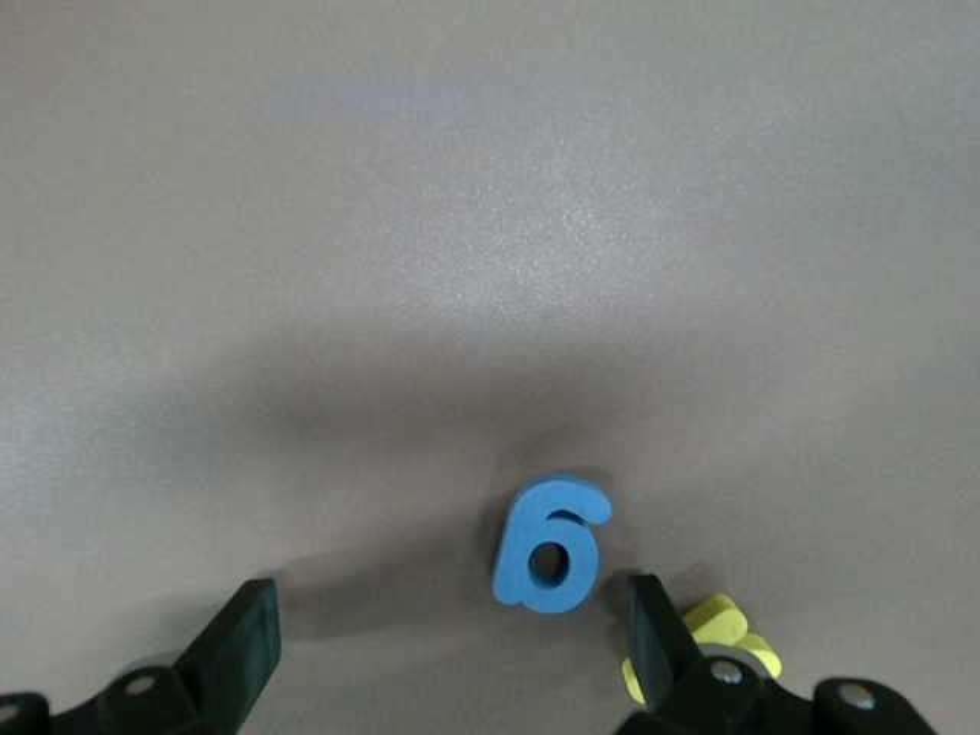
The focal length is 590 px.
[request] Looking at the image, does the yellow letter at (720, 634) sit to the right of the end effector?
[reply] Yes
